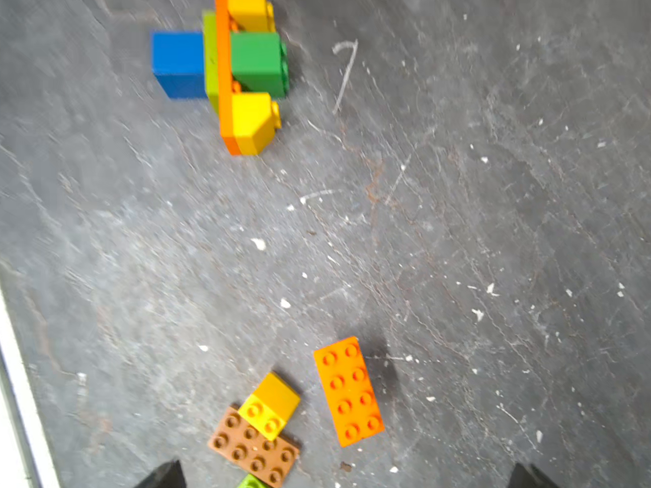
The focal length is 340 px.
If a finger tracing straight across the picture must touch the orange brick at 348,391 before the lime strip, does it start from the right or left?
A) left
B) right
B)

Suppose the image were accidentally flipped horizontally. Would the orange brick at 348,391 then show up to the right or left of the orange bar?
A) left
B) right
A)

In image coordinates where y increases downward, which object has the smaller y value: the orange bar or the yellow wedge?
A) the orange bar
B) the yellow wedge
A)

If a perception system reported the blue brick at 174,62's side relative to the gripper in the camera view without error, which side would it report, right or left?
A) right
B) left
B)

